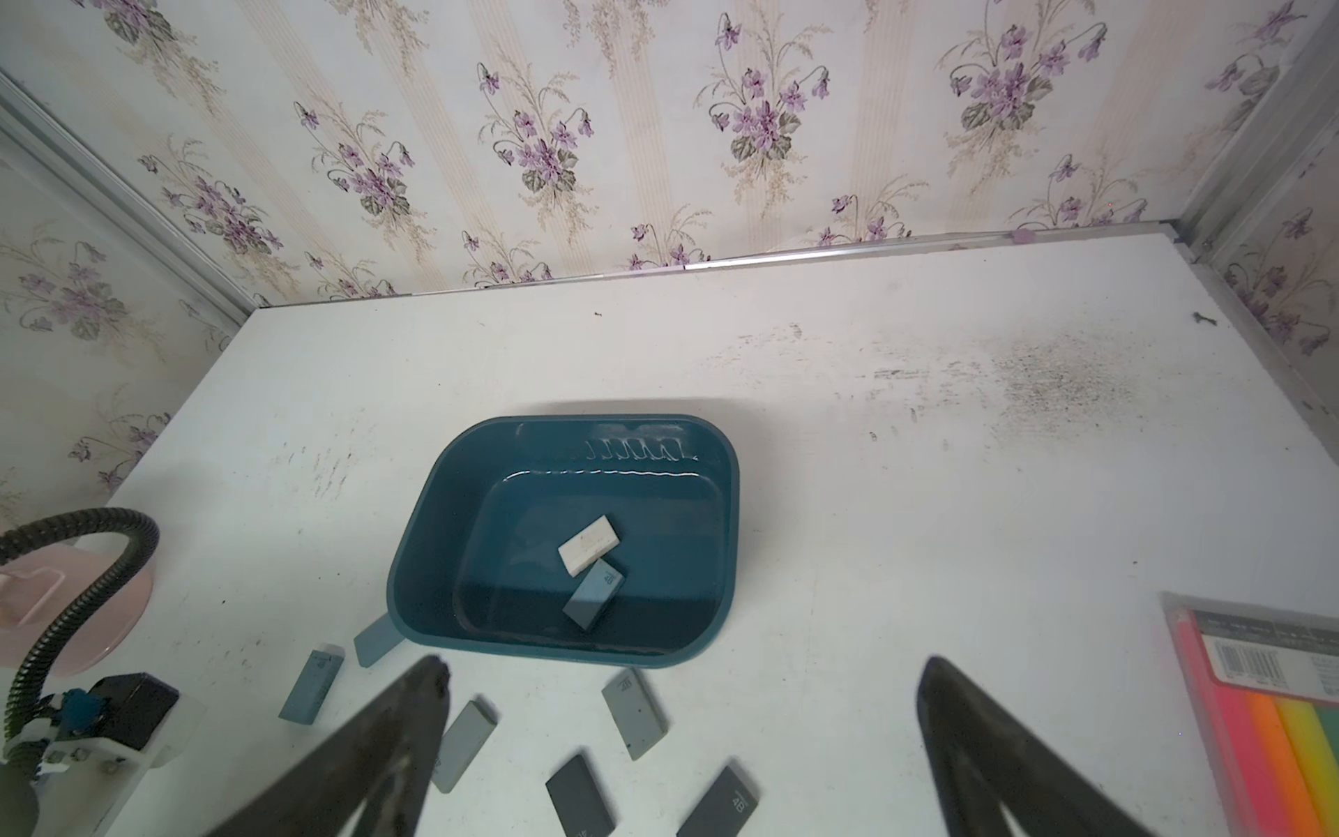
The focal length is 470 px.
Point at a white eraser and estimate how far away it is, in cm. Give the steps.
Pixel: (597, 538)
Edges: (564, 563), (612, 528)
Apparent span = sqrt((612 - 564)^2 + (563 - 528)^2) = 59 px
True span: about 4.5 cm
Depth = focal length * true span / apparent span = 470 * 4.5 / 59 = 35.8 cm
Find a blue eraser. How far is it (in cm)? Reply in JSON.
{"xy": [602, 582], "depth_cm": 35.7}
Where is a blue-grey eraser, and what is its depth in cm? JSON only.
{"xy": [304, 702], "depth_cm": 35.2}
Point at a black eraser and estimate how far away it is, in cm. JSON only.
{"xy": [569, 794], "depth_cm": 29.1}
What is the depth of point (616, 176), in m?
0.523
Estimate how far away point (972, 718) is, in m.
0.077
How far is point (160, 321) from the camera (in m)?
0.620
